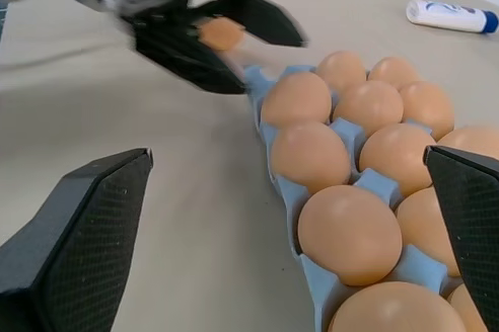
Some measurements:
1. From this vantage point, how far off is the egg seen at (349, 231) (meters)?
0.170 meters
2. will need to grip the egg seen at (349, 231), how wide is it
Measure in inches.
1.8 inches
